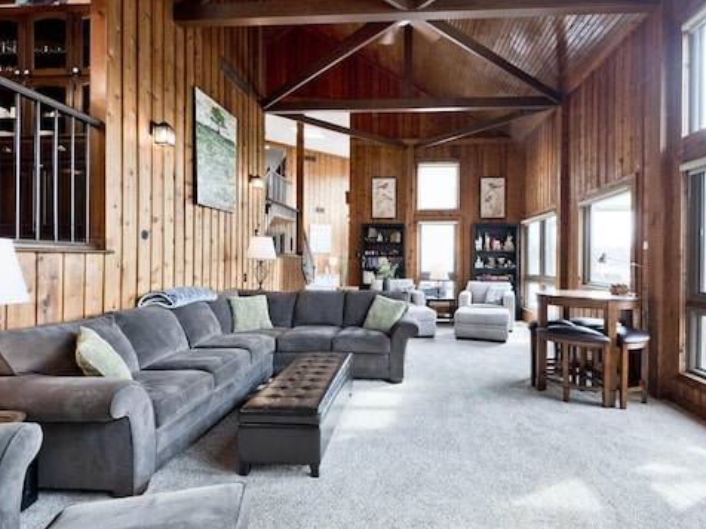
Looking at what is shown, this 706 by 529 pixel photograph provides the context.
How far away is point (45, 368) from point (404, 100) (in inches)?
216

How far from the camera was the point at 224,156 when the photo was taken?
5531 mm

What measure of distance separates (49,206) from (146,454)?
8.93 ft

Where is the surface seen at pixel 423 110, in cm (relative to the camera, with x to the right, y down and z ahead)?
(112, -241, 650)

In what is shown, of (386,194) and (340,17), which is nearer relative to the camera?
(340,17)

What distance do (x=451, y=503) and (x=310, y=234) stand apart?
1091 centimetres

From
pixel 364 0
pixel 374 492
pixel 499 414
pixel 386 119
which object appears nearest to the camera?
pixel 374 492

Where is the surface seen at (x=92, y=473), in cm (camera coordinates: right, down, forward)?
(-127, 103, 225)

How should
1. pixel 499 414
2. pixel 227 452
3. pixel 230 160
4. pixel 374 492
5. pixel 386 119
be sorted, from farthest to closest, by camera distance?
pixel 386 119 → pixel 230 160 → pixel 499 414 → pixel 227 452 → pixel 374 492

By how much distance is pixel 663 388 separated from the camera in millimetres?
3515

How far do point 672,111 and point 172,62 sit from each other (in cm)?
478

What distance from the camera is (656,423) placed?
3004 mm

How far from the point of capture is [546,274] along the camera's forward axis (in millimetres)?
7422

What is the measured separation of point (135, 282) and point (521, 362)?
412 cm

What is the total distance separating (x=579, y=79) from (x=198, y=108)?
15.8 feet

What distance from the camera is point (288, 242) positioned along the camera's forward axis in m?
9.79

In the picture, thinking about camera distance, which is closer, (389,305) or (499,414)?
(499,414)

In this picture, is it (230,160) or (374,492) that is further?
(230,160)

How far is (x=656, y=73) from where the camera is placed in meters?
3.58

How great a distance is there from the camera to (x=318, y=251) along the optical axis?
42.0 ft

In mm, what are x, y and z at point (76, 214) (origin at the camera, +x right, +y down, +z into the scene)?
(-2361, -440, 3893)

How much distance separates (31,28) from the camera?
13.7 ft

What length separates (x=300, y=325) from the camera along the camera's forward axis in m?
4.93
